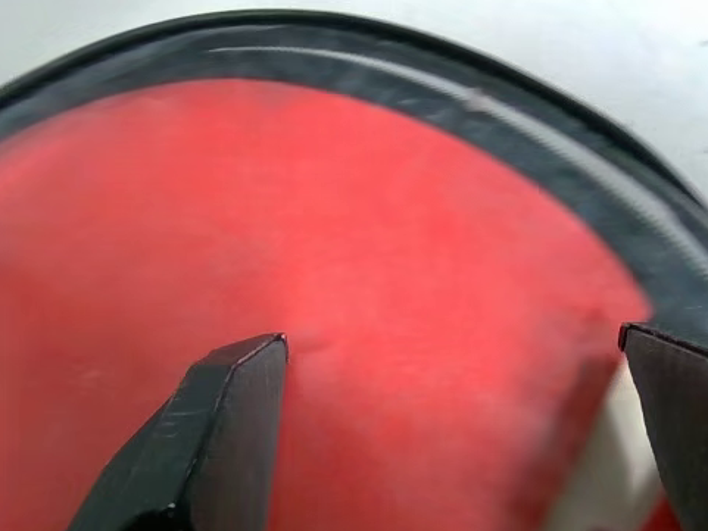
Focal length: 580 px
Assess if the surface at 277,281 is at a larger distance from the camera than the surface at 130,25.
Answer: No.
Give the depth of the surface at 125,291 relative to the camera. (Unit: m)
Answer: 0.121 m.
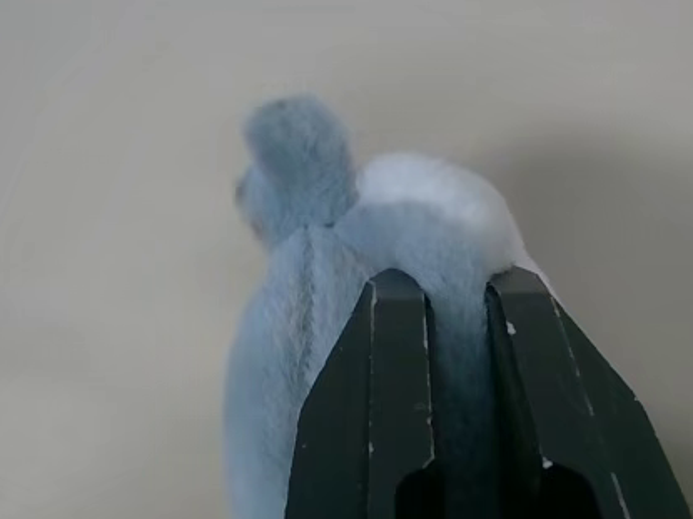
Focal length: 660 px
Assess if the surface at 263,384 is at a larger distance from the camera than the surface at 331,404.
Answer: Yes.
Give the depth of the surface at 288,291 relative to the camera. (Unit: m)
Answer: 0.099 m.
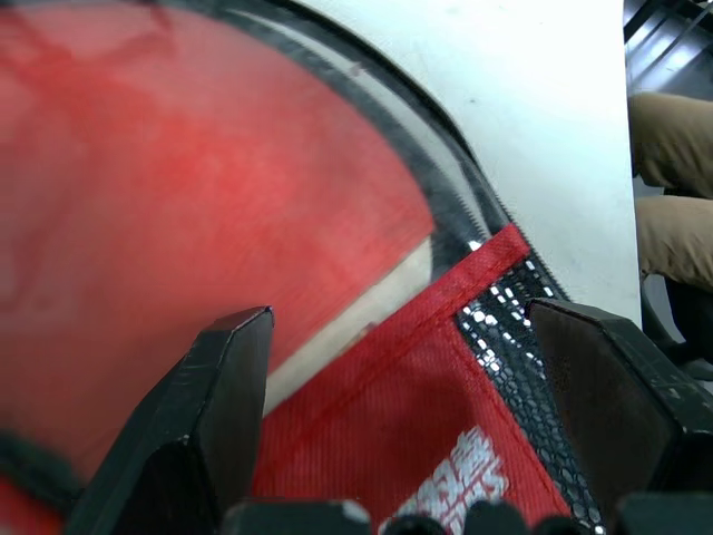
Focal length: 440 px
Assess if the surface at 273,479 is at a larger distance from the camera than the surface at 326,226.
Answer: No.
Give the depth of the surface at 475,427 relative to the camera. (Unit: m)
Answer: 0.109 m.
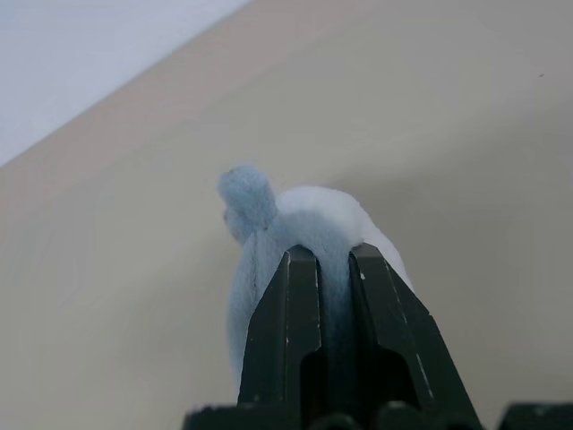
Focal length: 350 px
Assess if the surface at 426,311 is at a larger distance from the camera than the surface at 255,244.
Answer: No.
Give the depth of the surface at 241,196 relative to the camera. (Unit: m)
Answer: 0.096 m.
